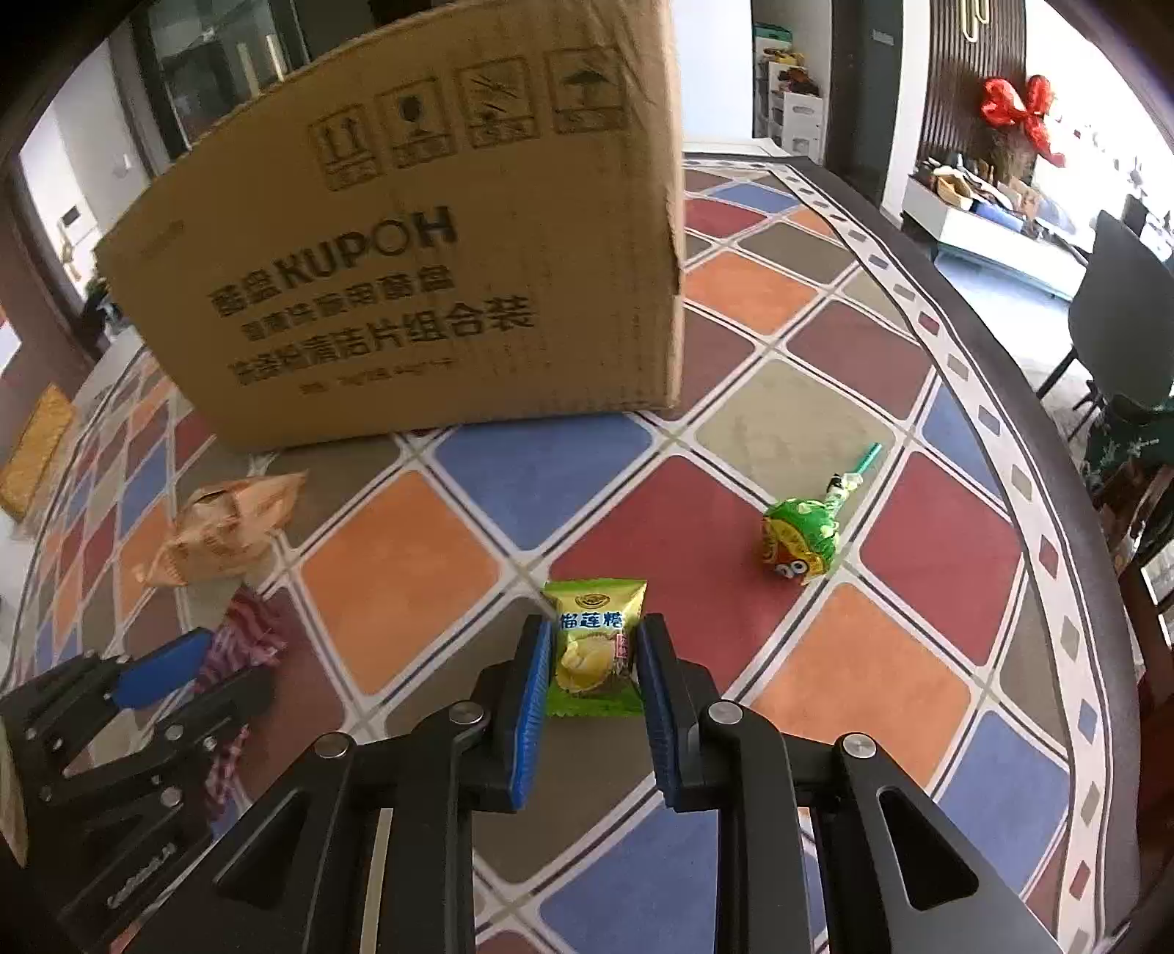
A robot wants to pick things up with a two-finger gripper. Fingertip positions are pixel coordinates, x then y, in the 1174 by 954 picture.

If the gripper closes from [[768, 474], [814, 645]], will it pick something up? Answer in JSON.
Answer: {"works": true}

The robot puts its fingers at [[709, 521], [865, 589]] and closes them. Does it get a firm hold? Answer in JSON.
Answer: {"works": true}

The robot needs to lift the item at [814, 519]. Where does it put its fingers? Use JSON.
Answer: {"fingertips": [[726, 560], [853, 546]]}

